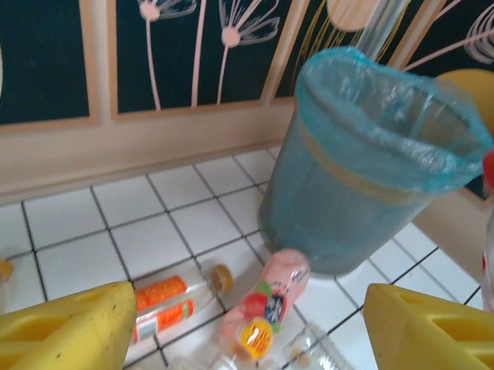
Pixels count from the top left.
After mirroring the image left-to-right, on which side of the gripper, right or left, would the orange-labelled bottle at (166, 304) sit?
Right

To approach the orange-labelled bottle at (166, 304), should a gripper at the image's centre head right or left in the picture?
Left

If the camera turned toward the blue-lined bin at (370, 161) and badly overshot, from which edge of the view would the blue-lined bin at (370, 161) leave, left or right?
Left

